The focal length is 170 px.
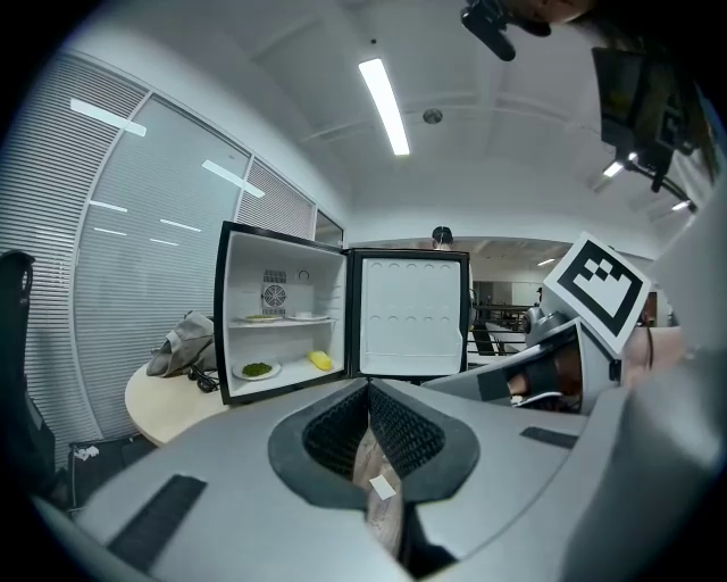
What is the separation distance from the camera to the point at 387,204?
286.3 cm

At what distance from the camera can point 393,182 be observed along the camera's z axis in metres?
2.821

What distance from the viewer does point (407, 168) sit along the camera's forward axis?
2.716 m

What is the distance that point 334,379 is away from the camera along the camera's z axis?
0.560 metres

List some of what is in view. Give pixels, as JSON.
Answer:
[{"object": "long strip light", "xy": [384, 105]}]

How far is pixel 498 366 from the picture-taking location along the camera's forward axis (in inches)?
3.55

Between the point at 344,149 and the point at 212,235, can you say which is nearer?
the point at 212,235

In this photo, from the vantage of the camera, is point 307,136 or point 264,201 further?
point 307,136

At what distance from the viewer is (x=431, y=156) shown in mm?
2450

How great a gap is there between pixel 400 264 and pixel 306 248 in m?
0.308

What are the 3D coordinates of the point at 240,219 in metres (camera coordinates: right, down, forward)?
(-1.135, -0.651, 1.291)

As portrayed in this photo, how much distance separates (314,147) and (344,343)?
287.4cm

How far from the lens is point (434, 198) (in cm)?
256.4

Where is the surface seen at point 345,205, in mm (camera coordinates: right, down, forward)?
(-358, -1603, 2970)

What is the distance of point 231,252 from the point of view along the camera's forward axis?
35.5cm

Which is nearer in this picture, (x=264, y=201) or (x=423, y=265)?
(x=423, y=265)

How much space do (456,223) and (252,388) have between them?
303.2 centimetres

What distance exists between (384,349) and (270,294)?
1.511 feet
